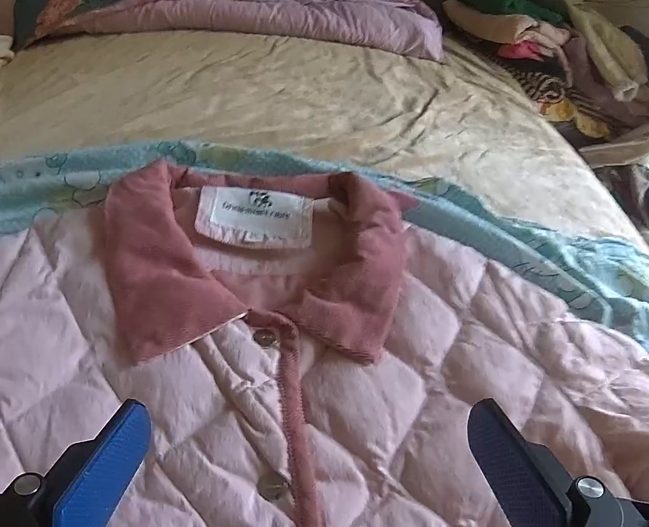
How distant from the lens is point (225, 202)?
293 millimetres

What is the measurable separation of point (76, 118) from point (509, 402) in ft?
1.924

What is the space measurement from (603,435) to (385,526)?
17.8 centimetres

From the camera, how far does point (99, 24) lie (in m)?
0.715

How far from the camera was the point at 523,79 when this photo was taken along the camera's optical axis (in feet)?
3.832

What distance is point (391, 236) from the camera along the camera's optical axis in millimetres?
296

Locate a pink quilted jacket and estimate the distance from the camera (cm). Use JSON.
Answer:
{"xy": [193, 464], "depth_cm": 17.0}

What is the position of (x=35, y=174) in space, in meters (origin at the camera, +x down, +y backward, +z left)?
(-0.097, -0.303, 0.287)

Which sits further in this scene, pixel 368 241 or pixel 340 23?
pixel 340 23

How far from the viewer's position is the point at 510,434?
0.083m

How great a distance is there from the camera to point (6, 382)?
16.5cm

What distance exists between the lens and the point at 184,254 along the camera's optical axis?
24.6 cm

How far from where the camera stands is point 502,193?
0.489m

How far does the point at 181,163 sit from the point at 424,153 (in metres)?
0.316

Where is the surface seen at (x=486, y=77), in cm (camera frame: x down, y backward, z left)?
(-52.2, -92.6, -45.1)

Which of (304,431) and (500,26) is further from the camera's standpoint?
(500,26)

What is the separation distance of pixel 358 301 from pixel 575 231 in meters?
0.410

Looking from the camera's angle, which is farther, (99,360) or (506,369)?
(506,369)
